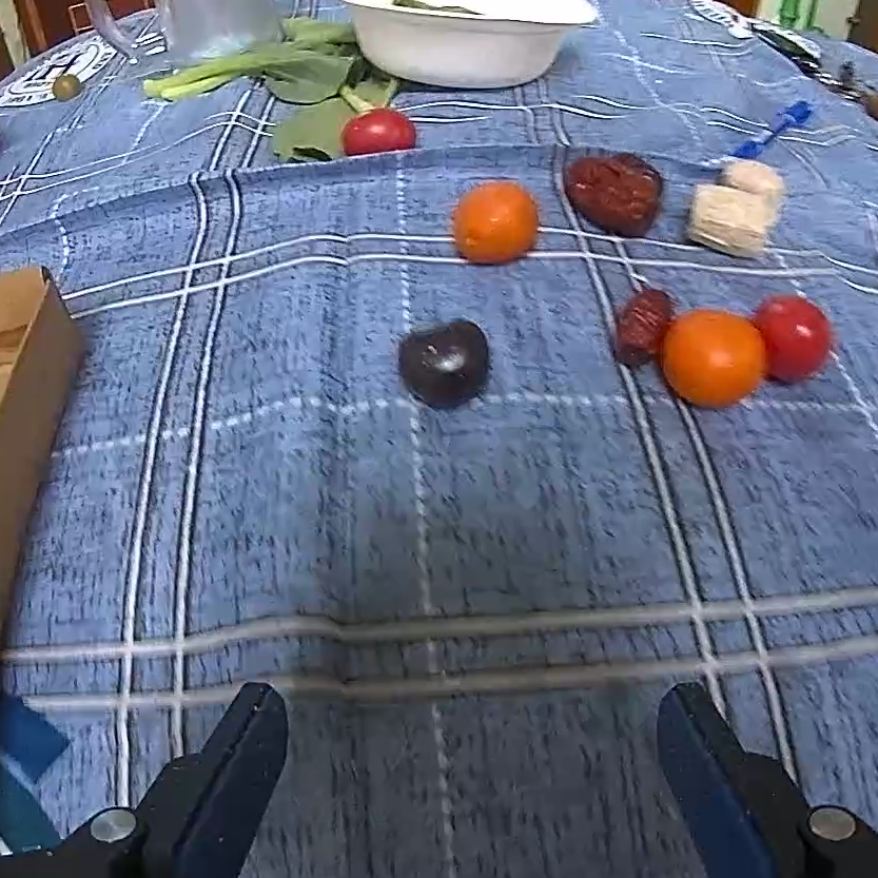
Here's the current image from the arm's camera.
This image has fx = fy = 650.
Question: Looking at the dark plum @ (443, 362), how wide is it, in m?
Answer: 0.027 m.

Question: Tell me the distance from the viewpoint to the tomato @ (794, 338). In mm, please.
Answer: 183 mm.

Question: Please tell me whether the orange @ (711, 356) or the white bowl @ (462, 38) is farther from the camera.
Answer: The white bowl.

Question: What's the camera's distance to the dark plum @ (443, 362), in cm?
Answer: 17.9 cm.

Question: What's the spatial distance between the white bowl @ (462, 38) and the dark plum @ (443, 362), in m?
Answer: 0.213 m.

